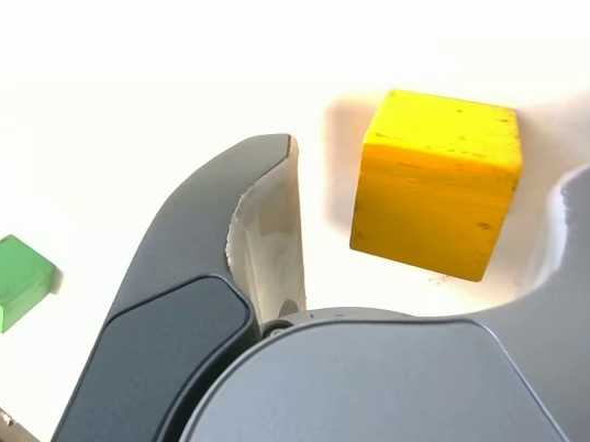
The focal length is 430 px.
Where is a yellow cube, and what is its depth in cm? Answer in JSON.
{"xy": [436, 183], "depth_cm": 11.5}
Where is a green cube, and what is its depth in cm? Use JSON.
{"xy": [4, 282], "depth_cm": 27.3}
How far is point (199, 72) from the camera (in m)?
0.173
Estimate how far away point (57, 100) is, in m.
0.212
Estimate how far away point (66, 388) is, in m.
0.406
